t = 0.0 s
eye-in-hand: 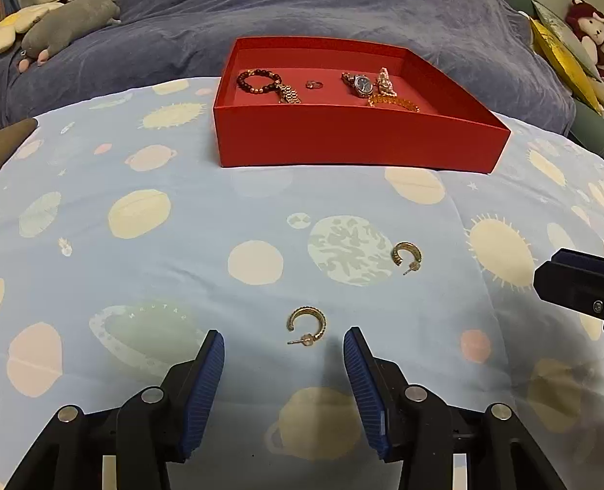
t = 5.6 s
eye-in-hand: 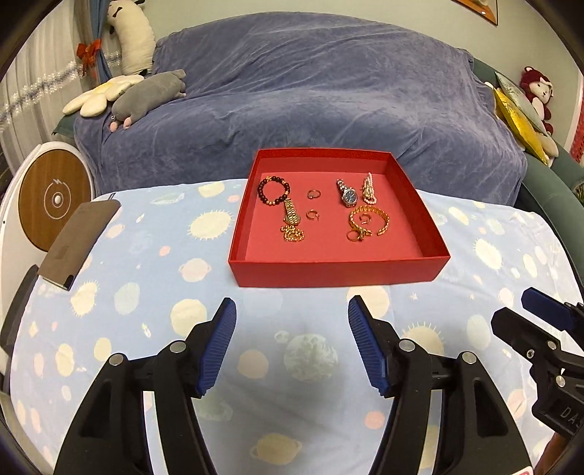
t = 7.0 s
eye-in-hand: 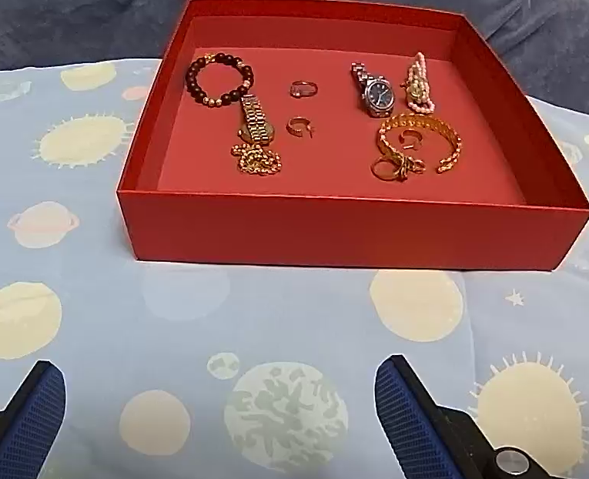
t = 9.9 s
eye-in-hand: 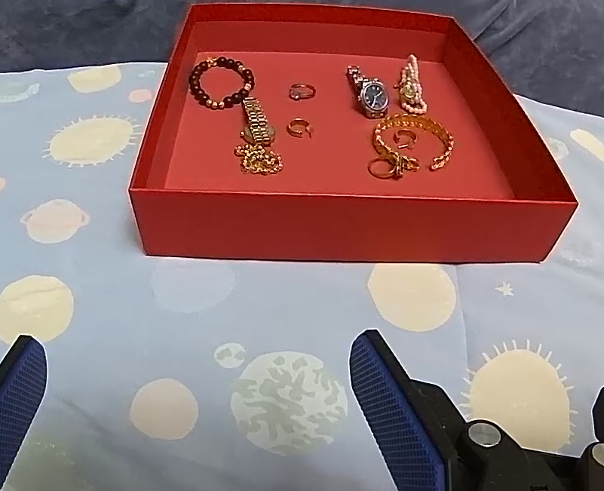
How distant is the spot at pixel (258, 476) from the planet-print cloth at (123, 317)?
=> 101mm.
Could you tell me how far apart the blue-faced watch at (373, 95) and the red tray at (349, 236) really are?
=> 150mm.
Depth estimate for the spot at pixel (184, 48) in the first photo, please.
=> 612mm.
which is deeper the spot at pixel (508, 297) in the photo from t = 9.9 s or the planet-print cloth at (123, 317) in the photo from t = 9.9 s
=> The spot at pixel (508, 297) in the photo from t = 9.9 s.
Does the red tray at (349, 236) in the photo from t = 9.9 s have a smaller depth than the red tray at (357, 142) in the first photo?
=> Nope.
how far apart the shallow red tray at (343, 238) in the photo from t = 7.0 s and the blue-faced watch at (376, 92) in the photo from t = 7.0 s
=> 151mm.
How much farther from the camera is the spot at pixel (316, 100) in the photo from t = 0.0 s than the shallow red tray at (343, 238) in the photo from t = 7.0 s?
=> 67mm.
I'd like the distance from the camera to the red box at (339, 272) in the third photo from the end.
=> 224mm.
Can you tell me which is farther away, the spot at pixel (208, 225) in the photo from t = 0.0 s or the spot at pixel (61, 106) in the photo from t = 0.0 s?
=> The spot at pixel (61, 106) in the photo from t = 0.0 s.
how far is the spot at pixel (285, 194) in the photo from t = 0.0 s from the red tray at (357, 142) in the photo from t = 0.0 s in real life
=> 66mm.
